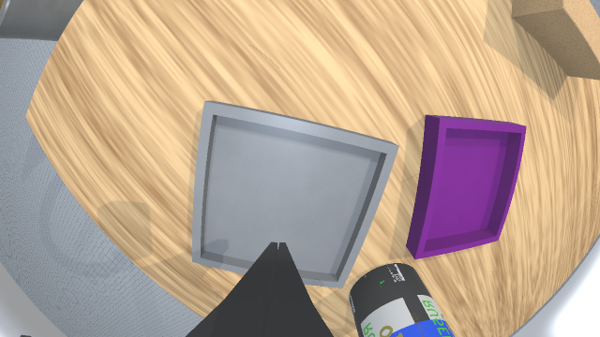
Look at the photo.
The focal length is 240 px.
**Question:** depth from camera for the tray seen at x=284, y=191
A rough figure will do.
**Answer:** 16cm

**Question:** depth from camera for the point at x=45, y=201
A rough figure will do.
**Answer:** 110cm

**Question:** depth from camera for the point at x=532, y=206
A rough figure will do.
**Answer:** 18cm

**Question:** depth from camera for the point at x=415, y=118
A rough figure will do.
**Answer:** 15cm

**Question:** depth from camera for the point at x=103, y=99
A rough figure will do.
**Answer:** 13cm

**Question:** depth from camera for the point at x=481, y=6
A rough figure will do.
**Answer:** 12cm

